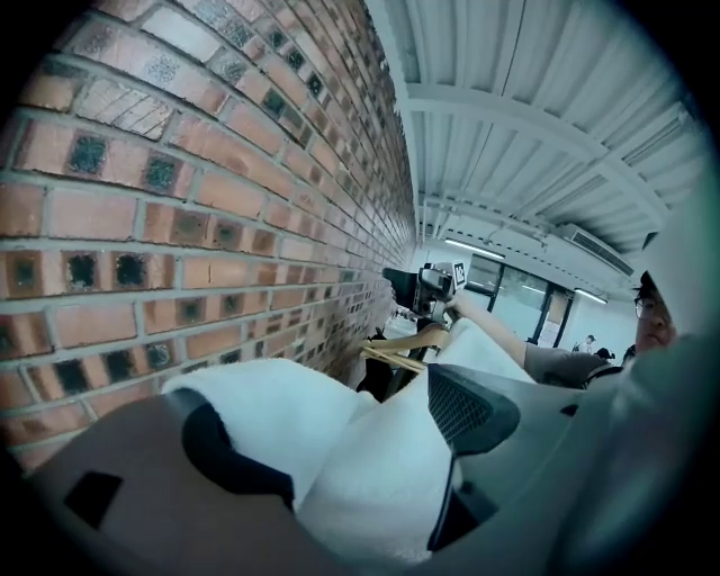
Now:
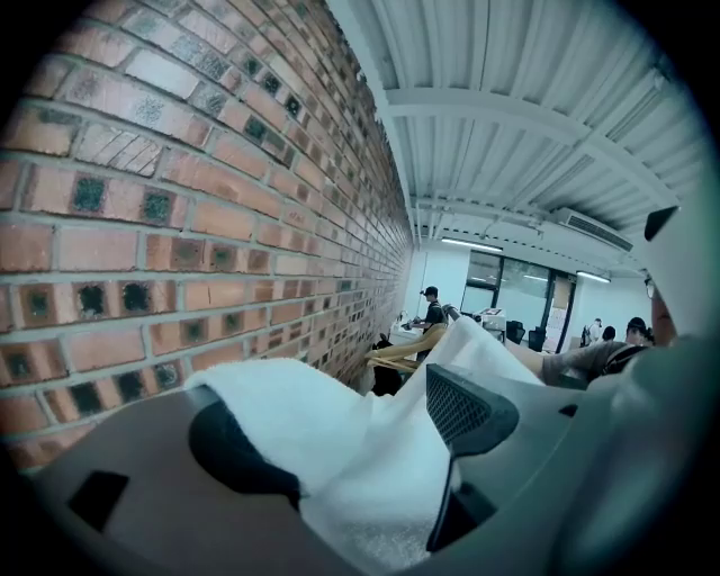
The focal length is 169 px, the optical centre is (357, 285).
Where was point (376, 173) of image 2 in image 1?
[389, 165]
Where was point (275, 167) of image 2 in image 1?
[290, 145]
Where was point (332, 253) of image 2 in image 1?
[338, 242]
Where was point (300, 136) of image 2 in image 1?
[319, 117]
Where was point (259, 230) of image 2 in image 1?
[267, 209]
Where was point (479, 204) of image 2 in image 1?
[487, 209]
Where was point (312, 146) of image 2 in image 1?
[329, 129]
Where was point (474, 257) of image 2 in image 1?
[475, 261]
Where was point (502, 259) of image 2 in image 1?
[502, 266]
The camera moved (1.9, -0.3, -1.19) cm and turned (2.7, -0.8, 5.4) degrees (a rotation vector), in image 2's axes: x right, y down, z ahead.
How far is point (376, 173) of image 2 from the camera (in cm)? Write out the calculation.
In image 1: (389, 165)
Lens distortion: too large to triangulate
Estimated depth ≈ 79.8 cm
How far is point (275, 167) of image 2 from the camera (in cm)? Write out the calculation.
In image 1: (290, 145)
Lens distortion: too large to triangulate
Estimated depth ≈ 28.5 cm
